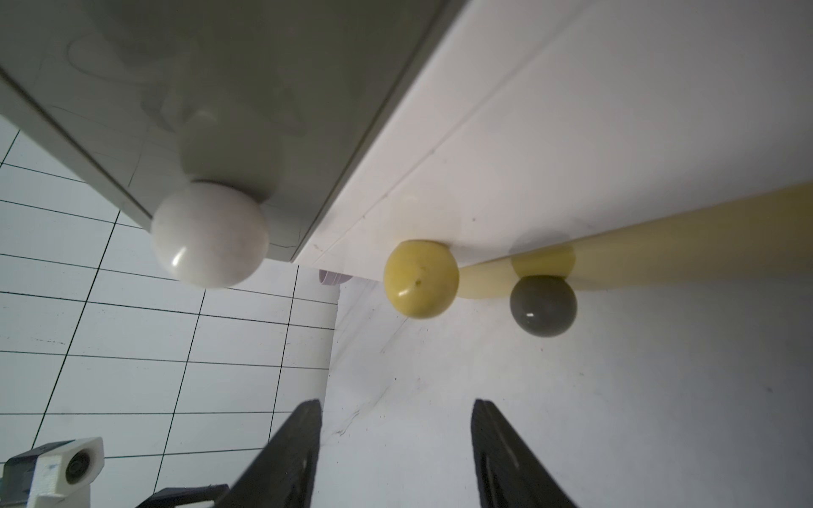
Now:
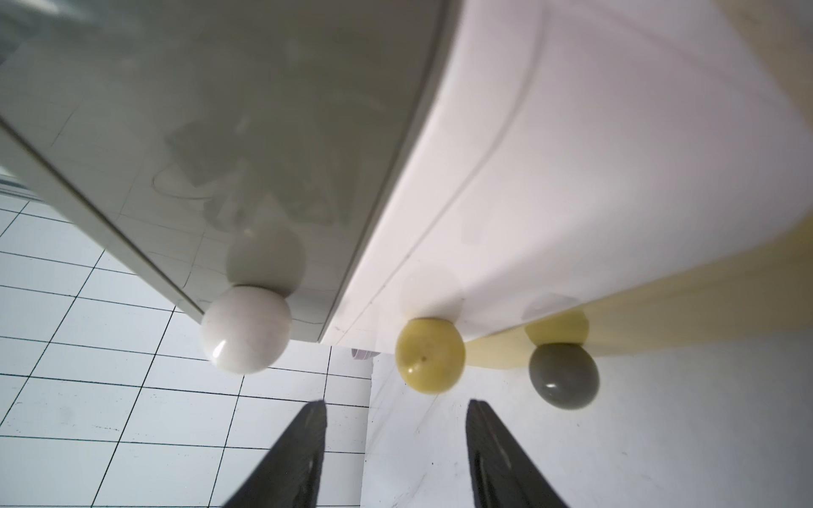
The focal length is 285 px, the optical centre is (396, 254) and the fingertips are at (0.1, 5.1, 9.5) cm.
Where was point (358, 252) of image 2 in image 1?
[357, 155]
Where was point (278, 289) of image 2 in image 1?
[251, 190]
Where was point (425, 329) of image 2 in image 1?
[420, 252]
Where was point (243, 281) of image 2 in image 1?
[204, 175]
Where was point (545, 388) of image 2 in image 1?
[524, 317]
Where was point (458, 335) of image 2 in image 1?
[453, 260]
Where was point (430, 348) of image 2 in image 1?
[424, 271]
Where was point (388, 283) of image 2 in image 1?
[388, 194]
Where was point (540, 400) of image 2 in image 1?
[513, 326]
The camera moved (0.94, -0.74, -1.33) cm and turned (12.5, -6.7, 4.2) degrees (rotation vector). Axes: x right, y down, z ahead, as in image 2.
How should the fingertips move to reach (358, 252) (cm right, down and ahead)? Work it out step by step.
Match in image 1: (357, 155)
Lens distortion: small, but non-square pixels can throw off triangulation
Depth by eye ~ 7.7 cm
Right of the camera = (x - centre x) * depth / focal length = (358 - 396) * 7.7 / 285 = -1.0 cm
Down from the camera = (y - centre y) * depth / focal length = (252 - 254) * 7.7 / 285 = -0.1 cm
Offset = (right, down, depth) - fingertips = (-1.0, -0.1, 7.7) - (0.1, 5.1, 9.5) = (-1.1, -5.2, -1.8) cm
Between the fingers? no
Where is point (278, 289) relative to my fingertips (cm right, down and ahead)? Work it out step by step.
Match in image 1: (251, 190)
Lens distortion: small, but non-square pixels can throw off triangulation
Depth by eye ~ 10.4 cm
Right of the camera = (x - centre x) * depth / focal length = (278 - 396) * 10.4 / 285 = -4.3 cm
Down from the camera = (y - centre y) * depth / focal length = (289 - 254) * 10.4 / 285 = 1.3 cm
Offset = (right, down, depth) - fingertips = (-4.3, 1.3, 10.4) - (0.1, 5.1, 9.5) = (-4.4, -3.8, 0.9) cm
Between the fingers? no
